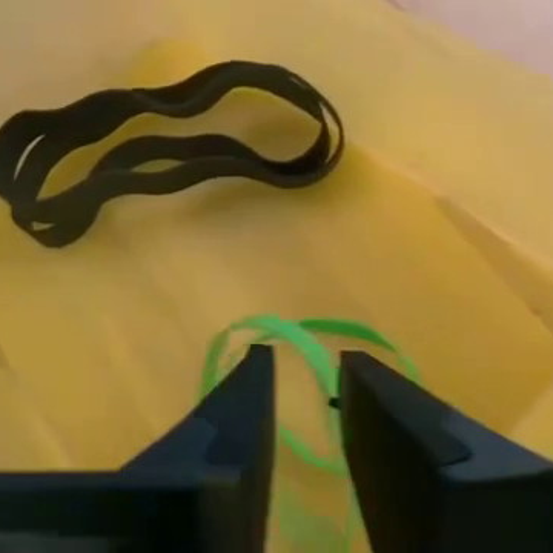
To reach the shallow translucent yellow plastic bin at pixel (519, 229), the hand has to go right.
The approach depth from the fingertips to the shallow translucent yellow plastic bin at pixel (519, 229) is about 7 cm.
